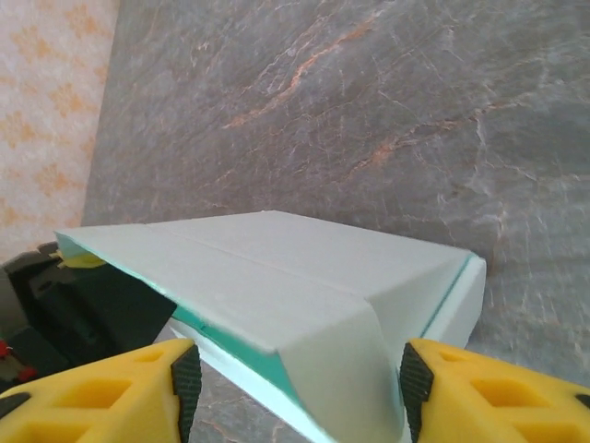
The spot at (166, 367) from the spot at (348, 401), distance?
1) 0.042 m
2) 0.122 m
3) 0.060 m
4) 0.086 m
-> 1
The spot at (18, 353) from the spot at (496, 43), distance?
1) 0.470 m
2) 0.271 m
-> 2
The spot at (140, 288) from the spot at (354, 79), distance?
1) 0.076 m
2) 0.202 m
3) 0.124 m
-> 2
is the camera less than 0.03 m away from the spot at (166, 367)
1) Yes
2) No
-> 2
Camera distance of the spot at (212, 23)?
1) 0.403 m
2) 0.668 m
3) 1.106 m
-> 1
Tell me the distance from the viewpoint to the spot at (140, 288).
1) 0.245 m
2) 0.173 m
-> 2
